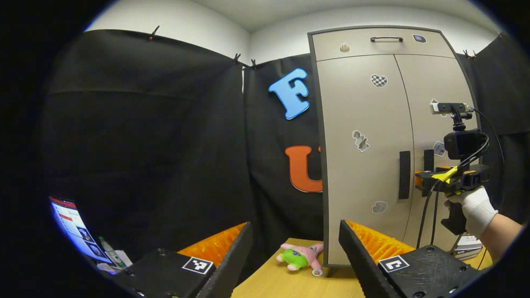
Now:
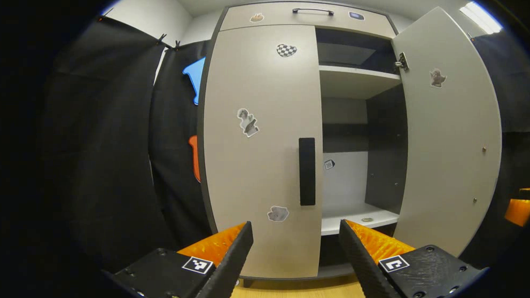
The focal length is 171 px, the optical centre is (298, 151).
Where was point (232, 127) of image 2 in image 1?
[349, 145]
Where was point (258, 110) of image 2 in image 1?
[367, 131]
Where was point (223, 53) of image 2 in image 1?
[328, 83]
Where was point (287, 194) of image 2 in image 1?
[388, 192]
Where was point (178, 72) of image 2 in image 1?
[264, 90]
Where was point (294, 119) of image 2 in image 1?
[393, 137]
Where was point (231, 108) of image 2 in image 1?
[347, 130]
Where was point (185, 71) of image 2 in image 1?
[271, 88]
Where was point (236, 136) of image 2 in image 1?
[353, 152]
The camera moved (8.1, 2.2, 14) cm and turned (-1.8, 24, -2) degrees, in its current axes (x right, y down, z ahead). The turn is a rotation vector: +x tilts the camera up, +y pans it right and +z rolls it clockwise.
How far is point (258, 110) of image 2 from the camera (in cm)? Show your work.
Match in image 1: (367, 131)
Lens distortion: too large to triangulate
Depth ~ 33.3 cm
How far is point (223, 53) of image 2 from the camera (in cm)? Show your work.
Match in image 1: (328, 83)
Lens distortion: too large to triangulate
Depth ~ 31.0 cm
